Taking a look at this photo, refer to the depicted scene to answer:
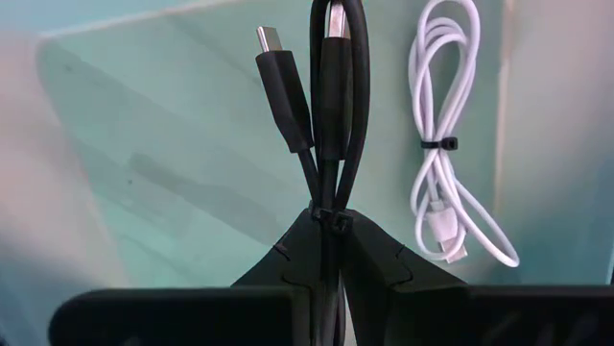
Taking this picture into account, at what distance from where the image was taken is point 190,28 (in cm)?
15.4

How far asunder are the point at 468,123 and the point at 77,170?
226 millimetres

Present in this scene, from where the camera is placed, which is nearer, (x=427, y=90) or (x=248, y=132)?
(x=427, y=90)

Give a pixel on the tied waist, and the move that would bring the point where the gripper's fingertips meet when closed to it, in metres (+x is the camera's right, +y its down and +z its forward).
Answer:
[329, 212], offset (-0.003, -0.006, -0.015)

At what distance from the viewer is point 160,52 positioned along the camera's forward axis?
15.9cm

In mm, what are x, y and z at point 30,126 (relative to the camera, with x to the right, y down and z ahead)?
(-157, -25, 176)

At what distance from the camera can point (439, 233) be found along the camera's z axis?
16.2cm

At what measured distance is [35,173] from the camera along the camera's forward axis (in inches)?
7.38

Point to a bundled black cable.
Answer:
[331,96]

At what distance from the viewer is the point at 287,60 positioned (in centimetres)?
9.2

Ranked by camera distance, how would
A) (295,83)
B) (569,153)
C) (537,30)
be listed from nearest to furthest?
(295,83) → (537,30) → (569,153)

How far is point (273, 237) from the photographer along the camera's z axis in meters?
0.20

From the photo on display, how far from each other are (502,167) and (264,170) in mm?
133

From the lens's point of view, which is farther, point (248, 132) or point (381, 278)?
point (248, 132)

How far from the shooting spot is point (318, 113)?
3.61 inches

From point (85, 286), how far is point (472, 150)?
269mm

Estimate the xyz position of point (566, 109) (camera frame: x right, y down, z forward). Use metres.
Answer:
(0.134, -0.031, 0.159)

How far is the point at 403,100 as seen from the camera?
16.2 centimetres

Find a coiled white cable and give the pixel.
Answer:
[445,183]

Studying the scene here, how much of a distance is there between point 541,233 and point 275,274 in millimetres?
194
